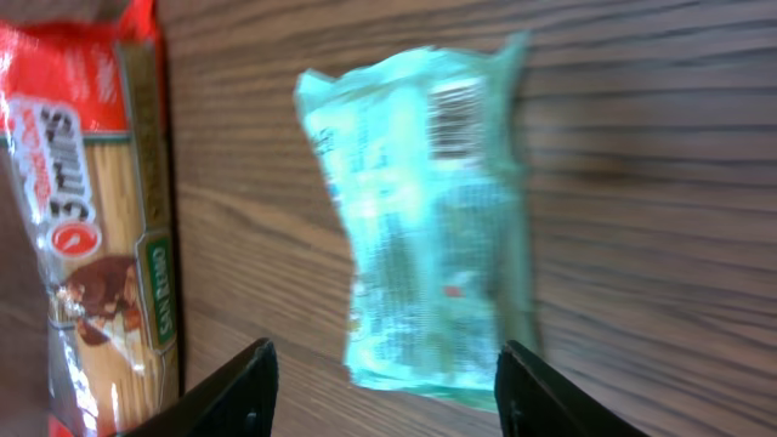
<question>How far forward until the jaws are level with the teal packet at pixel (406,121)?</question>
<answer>5.7 centimeters</answer>
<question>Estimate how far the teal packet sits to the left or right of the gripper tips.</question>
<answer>0.7 centimeters right</answer>
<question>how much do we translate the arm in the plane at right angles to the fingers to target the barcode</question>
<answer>2.2 centimeters right / 5.4 centimeters up</answer>
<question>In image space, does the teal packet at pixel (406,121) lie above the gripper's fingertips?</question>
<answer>yes</answer>
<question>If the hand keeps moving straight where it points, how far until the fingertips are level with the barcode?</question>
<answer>5.5 centimeters</answer>
